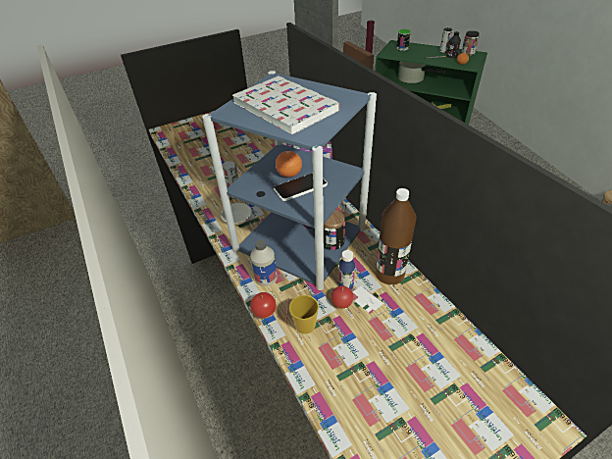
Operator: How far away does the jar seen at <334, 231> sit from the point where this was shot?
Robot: 1.25 m
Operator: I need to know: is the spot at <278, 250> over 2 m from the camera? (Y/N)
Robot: N
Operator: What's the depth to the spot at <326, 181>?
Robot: 1.17 m
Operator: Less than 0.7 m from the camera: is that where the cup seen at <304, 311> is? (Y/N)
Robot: N
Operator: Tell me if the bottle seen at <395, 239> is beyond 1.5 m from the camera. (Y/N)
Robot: N
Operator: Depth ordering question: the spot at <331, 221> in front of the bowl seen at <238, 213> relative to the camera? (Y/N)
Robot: Y
